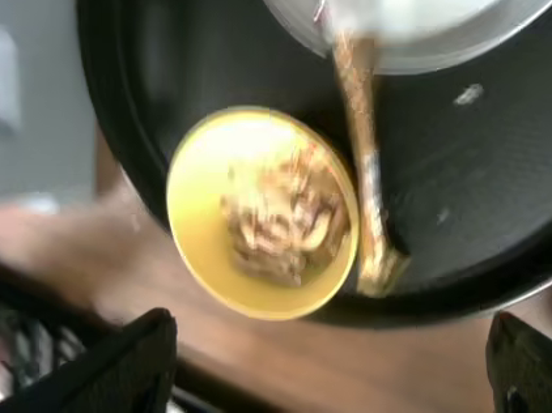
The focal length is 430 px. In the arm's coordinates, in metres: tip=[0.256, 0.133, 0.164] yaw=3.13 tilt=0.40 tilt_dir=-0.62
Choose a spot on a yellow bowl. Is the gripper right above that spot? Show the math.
Yellow bowl: at (203, 243)
Where the gripper would land: (422, 181)
Error right in the picture ≈ -0.128 m
Error up in the picture ≈ -0.042 m
Picture right, in the arm's axes = (cos(yaw), sin(yaw)) = (cos(3.13), sin(3.13)) = (-1.000, 0.012)
Picture up, in the arm's axes = (-sin(yaw), cos(yaw)) = (-0.012, -1.000)
Move = error right × picture right + error up × picture up = -0.128 × (-1.000, 0.012) + (-0.042) × (-0.012, -1.000) = (0.129, 0.040) m
Goal = tip + move = (0.256, 0.133) + (0.129, 0.040) = (0.385, 0.173) m
Distance to move = √(0.129² + 0.040²) = 0.135 m
Lined up (within 0.02 m)? 0.135 ≥ 0.02, so no
